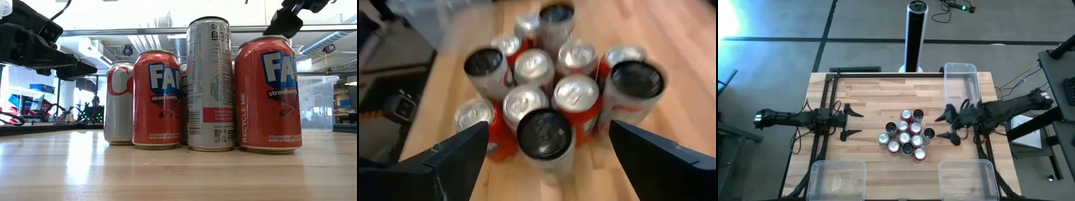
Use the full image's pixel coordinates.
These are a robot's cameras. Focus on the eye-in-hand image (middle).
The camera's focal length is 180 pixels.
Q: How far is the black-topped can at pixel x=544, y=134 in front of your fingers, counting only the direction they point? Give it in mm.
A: 56 mm
